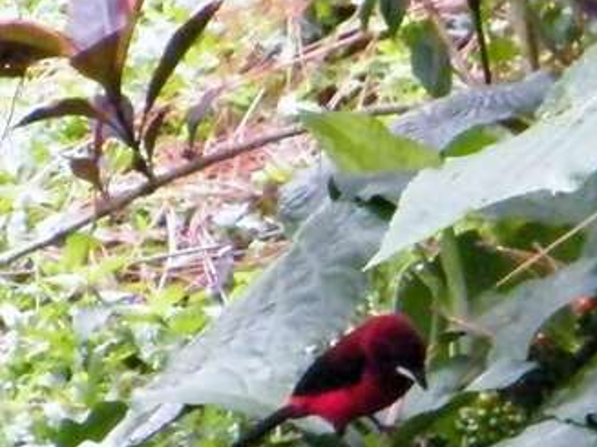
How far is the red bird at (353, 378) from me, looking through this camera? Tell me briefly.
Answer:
Roughly 2.69 m from the viewpoint.
